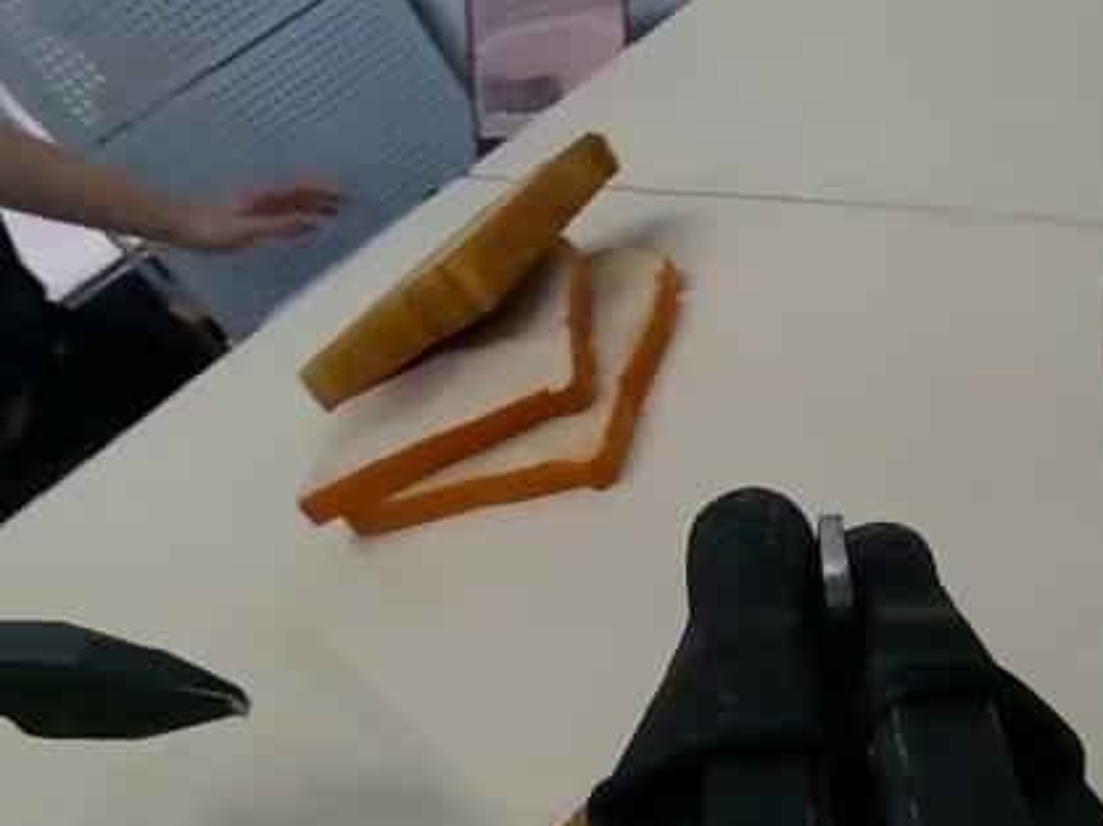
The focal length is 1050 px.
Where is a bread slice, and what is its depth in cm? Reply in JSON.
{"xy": [463, 283], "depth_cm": 33.9}
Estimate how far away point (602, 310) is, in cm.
36.9
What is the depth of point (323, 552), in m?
0.365
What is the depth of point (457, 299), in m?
0.346
